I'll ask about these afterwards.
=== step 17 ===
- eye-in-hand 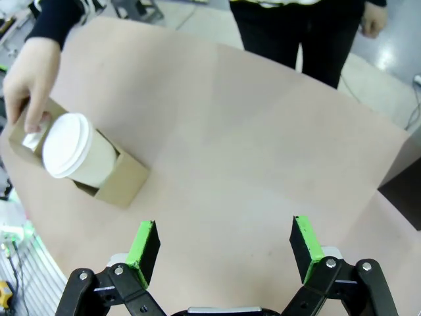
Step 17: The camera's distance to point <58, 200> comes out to 17.9 inches.
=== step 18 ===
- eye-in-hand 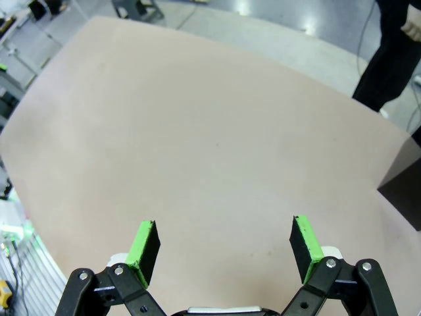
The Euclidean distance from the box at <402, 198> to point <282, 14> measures 75.4 inches.
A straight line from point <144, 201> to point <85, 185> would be 5.9 inches long.
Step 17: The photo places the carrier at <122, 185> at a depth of 14.6 inches.
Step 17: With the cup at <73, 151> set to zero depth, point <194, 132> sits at 6.3 inches.
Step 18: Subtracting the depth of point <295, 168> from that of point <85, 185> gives 3.4 inches.
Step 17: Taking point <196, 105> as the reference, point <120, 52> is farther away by 4.9 inches.
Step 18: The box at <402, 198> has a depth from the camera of 10.4 inches.
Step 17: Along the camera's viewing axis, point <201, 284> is 13.1 inches out.
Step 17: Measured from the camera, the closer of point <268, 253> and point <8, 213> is point <268, 253>.
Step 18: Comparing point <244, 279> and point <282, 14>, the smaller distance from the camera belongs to point <244, 279>.
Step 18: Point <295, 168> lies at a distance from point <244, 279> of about 7.3 inches.
